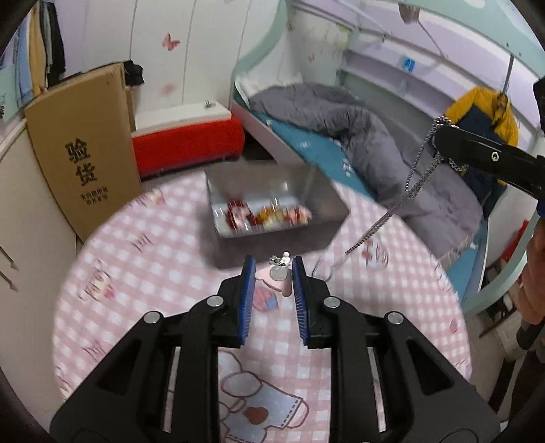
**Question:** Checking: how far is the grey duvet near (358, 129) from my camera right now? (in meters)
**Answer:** 1.024 meters

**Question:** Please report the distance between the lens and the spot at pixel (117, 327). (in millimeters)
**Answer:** 142 millimeters

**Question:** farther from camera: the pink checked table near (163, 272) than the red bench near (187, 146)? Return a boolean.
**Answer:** False

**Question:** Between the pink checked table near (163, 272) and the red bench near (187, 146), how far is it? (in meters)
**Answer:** 1.212 meters

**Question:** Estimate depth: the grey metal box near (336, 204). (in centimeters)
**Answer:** 24.1 centimeters

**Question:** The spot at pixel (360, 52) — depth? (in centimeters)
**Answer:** 149.0 centimeters

